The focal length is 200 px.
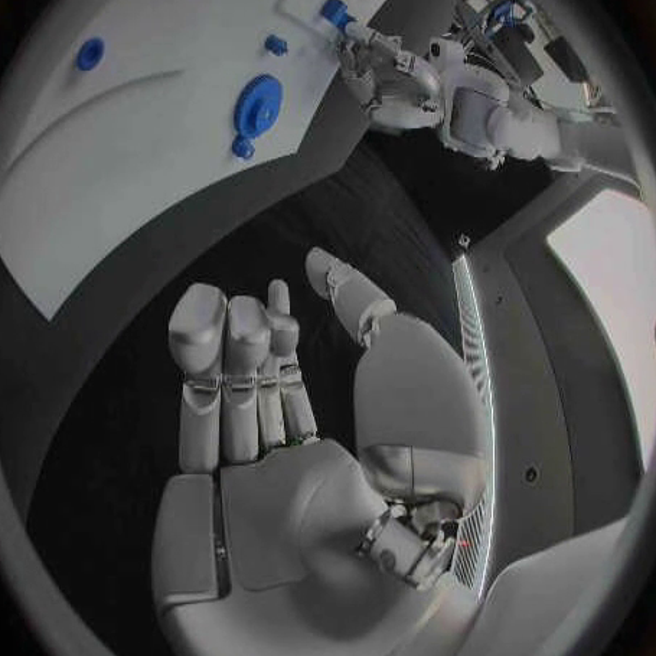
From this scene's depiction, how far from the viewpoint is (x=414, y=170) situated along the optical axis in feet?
6.800

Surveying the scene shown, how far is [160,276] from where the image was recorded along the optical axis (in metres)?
0.211

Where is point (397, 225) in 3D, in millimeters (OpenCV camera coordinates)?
(622, -730, 1588)

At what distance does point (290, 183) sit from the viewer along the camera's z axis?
0.423 meters

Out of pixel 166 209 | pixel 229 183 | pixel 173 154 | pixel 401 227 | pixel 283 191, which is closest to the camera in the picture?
pixel 173 154

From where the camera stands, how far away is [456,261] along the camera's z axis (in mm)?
2582

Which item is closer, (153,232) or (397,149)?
(153,232)

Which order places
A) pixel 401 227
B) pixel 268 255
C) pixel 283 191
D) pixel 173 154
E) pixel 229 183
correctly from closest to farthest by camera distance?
pixel 173 154 < pixel 229 183 < pixel 283 191 < pixel 268 255 < pixel 401 227

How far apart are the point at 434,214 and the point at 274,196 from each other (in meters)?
2.717

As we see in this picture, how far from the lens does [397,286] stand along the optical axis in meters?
1.182

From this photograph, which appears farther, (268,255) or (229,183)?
(268,255)

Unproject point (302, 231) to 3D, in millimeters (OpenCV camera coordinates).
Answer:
(-110, -336, 798)

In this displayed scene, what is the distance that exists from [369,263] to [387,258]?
0.231 m

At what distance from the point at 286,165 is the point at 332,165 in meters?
0.328

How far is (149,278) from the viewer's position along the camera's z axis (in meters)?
0.189

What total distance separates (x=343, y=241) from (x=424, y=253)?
1303 millimetres

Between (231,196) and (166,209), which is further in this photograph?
(231,196)

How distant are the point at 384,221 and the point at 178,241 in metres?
1.506

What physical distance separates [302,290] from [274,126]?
1.648ft

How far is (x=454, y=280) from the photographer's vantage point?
241.7 centimetres

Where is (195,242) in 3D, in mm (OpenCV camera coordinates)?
(-206, -108, 249)

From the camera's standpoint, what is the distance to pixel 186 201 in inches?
7.00

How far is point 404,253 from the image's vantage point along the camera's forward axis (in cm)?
146.6
